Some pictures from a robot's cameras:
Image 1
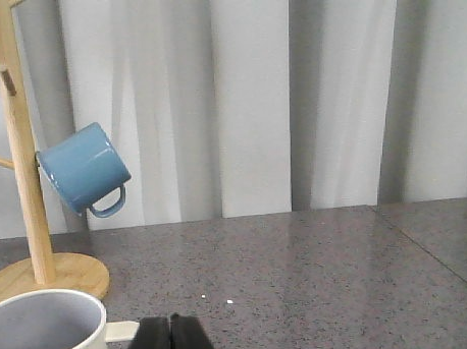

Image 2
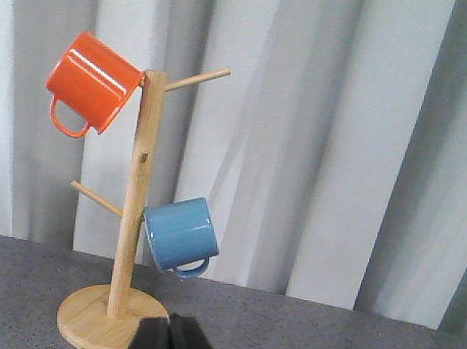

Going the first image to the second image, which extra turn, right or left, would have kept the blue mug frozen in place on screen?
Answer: Right.
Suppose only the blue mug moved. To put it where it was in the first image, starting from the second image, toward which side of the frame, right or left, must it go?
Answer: Left.
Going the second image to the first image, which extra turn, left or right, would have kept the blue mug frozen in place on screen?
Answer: Left.
